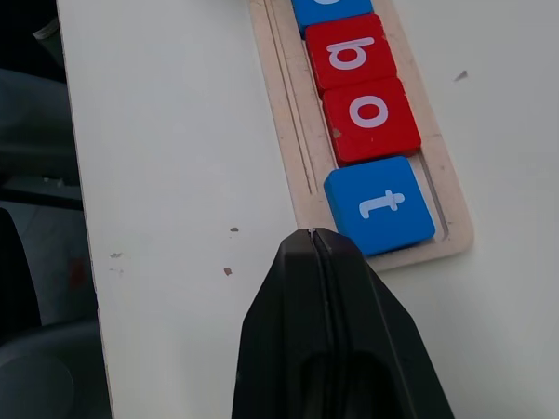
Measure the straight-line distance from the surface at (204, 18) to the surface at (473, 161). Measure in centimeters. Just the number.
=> 12.4
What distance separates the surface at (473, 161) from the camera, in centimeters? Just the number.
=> 13.4
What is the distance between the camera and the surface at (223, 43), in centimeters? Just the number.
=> 15.2
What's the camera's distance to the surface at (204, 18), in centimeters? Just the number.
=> 15.6
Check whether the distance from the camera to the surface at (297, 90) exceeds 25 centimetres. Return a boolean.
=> False
